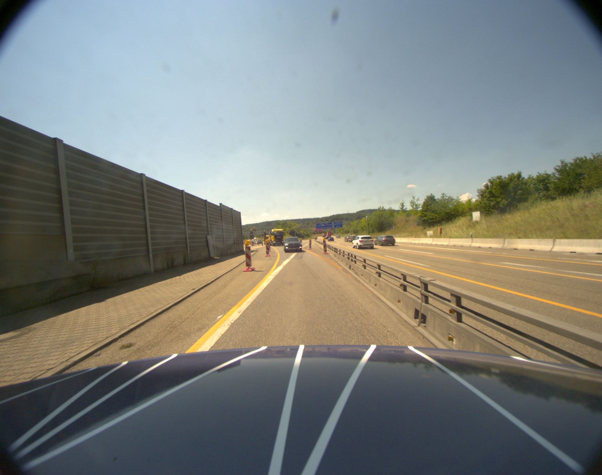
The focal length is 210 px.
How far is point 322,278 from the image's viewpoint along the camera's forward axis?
8.73 meters

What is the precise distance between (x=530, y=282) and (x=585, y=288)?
43.9 inches

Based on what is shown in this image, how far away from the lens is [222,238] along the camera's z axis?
22822 millimetres

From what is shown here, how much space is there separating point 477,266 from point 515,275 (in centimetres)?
238

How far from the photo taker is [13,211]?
6041 millimetres

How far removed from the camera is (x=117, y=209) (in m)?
9.61

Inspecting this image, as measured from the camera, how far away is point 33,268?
6.27 m

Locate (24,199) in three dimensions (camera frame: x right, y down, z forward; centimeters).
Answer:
(-833, -122, 635)

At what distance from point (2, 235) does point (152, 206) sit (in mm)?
6496

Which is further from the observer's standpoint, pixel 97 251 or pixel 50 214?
pixel 97 251

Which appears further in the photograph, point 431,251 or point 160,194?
point 431,251

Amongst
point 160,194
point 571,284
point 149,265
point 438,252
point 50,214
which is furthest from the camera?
point 438,252

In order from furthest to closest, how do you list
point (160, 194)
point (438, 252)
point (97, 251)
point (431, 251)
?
point (431, 251)
point (438, 252)
point (160, 194)
point (97, 251)

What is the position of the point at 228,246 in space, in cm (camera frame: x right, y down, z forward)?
(-849, 82, 2447)

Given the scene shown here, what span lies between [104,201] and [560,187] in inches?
2038

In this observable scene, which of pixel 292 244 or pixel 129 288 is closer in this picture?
pixel 129 288

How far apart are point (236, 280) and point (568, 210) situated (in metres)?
27.4

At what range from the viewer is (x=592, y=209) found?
1638 centimetres

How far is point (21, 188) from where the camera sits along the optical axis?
628 centimetres

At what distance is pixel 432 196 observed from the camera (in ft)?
188

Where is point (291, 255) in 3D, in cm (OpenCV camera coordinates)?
(-101, 149, 1991)

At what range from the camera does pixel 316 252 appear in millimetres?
22929

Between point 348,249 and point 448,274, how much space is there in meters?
17.7
